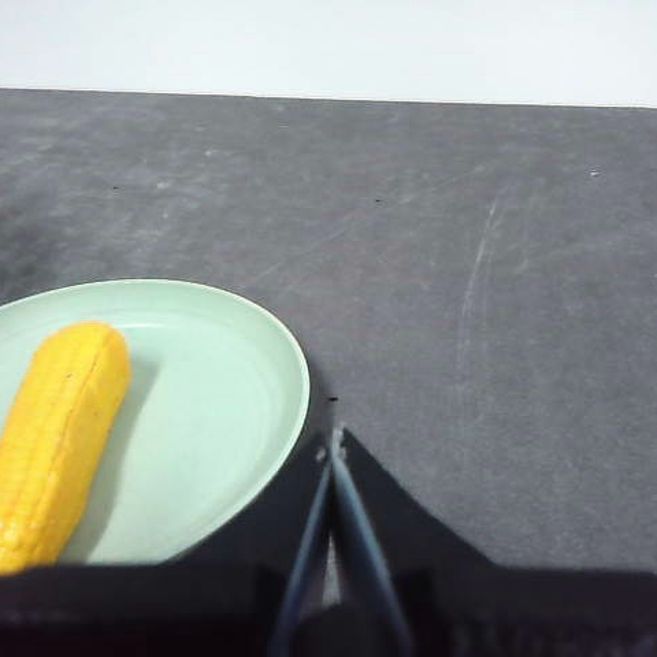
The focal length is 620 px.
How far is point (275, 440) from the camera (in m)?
0.278
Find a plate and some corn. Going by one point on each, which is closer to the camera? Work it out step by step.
Plate: pixel (207, 427), depth: about 29.3 cm
Corn: pixel (30, 498), depth: about 22.1 cm
Comparison: 22.1 < 29.3
Answer: corn
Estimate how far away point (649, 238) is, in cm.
45.3
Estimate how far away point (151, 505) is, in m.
0.259
